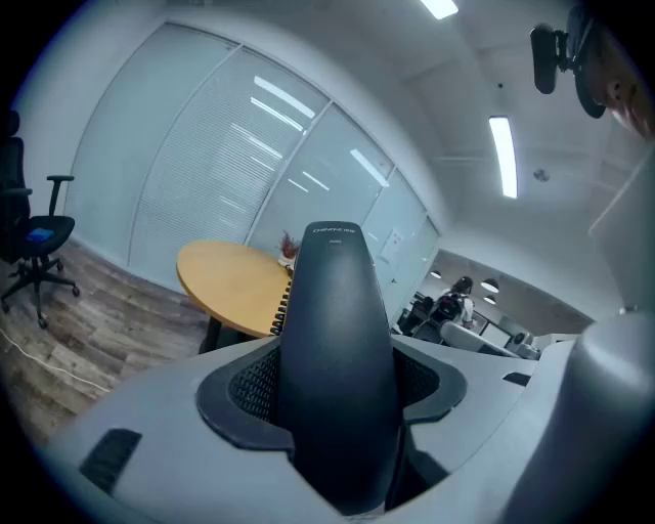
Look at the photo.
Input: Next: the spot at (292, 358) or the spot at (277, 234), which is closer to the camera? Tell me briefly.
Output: Should be the spot at (292, 358).
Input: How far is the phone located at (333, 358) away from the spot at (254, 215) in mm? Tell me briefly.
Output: About 1404 millimeters apart.
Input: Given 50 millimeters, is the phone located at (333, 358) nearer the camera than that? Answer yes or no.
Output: No.
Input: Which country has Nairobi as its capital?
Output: Kenya
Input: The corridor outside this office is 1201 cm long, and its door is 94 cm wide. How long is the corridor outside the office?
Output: The corridor is 1201 cm long.
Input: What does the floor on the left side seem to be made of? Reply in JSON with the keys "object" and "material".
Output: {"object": "floor", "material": "wood or wood-look planks"}
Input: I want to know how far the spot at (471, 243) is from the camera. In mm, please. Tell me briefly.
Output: Around 2262 millimeters.
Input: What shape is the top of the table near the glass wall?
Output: Round
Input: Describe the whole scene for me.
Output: This is a wide, fisheye view of an office with a white ceiling, bright strip lights and a wall of glass panels. A dark handset-shaped object fills the middle foreground, with a table and an office chair behind it to the left. Someone is in the background on the right, and part of another person's face shows at the top right corner.
